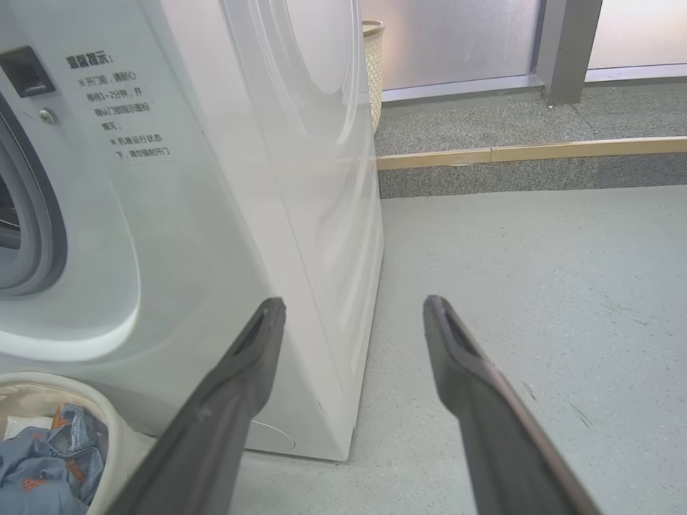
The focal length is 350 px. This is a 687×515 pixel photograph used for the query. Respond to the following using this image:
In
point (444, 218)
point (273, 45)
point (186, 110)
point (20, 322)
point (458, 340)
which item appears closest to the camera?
point (458, 340)

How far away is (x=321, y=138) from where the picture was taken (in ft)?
0.981

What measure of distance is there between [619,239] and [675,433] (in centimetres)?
35.4

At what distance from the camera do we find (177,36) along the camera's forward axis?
129 millimetres

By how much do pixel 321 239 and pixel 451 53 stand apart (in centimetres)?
79.0

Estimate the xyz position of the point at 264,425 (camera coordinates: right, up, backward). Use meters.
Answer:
(-0.080, -0.169, -0.356)

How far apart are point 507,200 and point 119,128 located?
0.734 m

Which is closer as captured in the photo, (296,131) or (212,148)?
(212,148)

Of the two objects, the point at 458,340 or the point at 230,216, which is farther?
the point at 230,216

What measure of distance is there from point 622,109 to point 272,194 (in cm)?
89.9

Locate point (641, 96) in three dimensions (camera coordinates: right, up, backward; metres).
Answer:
(0.694, 0.375, -0.777)

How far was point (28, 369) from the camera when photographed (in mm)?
368

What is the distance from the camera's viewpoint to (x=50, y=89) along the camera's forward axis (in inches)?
6.52

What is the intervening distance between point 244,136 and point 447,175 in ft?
2.093

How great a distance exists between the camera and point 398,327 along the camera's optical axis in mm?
554

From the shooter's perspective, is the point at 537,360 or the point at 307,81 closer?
the point at 307,81

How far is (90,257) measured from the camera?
25.1 centimetres

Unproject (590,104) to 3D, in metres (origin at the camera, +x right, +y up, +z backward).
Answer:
(0.572, 0.356, -0.785)

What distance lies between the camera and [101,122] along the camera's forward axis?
153mm

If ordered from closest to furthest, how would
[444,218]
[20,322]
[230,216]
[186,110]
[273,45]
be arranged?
1. [186,110]
2. [230,216]
3. [273,45]
4. [20,322]
5. [444,218]

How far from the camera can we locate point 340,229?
36.7cm

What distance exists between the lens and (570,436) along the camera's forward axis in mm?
398

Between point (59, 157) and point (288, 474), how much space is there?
1.329 ft
